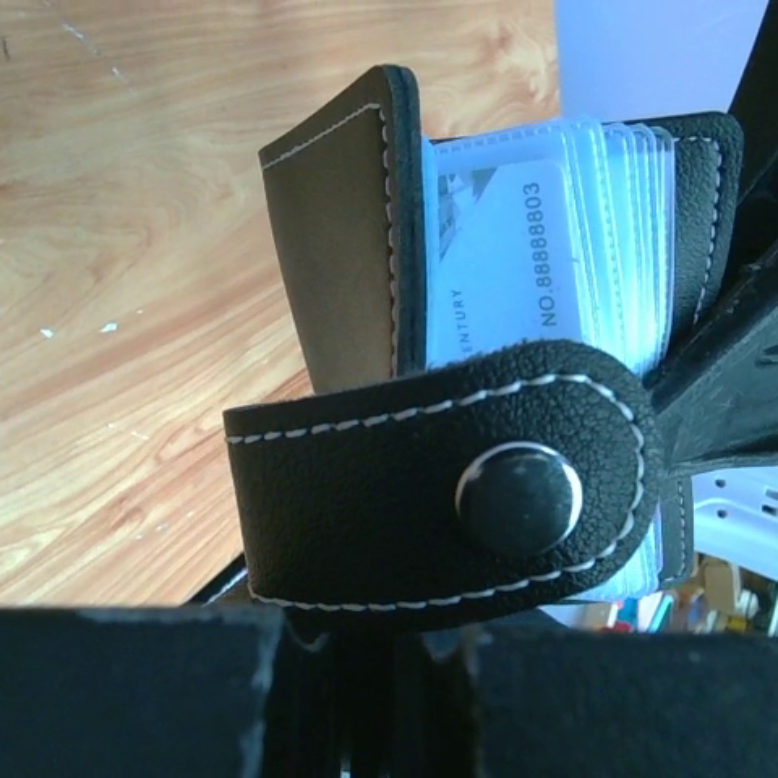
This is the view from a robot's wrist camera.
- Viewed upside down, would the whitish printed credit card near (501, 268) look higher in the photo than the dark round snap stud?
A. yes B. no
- B. no
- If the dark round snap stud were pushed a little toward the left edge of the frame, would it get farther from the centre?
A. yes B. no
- B. no
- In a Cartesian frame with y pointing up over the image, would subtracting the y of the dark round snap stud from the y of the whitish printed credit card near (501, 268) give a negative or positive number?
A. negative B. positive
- B. positive
